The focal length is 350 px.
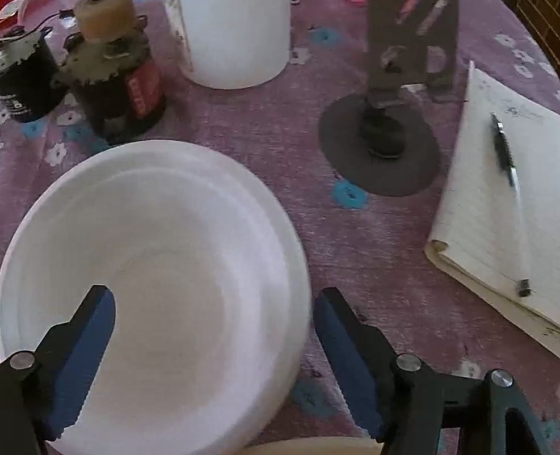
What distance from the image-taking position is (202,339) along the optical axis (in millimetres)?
138

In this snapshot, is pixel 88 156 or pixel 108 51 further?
pixel 88 156

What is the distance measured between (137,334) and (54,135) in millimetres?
160

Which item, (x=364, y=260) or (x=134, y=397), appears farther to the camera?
(x=364, y=260)

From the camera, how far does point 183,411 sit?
116 mm

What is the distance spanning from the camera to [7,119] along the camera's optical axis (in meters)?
0.208

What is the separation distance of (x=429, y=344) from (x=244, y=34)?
20.1 cm

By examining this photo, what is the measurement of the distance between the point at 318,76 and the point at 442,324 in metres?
0.181

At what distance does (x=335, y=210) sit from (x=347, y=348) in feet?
0.346

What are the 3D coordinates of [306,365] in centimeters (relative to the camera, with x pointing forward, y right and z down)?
(15.4, 1.4, 6.4)

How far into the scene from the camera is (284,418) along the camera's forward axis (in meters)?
0.143

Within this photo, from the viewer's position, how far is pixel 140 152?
129 mm

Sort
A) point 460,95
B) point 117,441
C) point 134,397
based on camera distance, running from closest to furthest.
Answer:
point 117,441, point 134,397, point 460,95

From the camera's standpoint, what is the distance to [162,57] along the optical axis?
23.4 centimetres

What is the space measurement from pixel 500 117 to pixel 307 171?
0.167 m

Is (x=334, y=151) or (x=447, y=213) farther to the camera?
(x=334, y=151)

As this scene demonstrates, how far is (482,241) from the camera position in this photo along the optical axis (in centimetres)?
17.4

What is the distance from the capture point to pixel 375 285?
0.171 meters

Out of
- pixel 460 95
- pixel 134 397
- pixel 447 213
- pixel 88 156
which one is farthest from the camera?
pixel 460 95

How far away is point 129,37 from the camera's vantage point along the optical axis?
16.0 cm

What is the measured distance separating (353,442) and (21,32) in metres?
0.320

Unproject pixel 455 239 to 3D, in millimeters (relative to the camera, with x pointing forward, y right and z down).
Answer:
(171, 96, 8)

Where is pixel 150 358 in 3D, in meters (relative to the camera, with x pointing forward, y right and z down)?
(0.137, -0.054, 0.058)
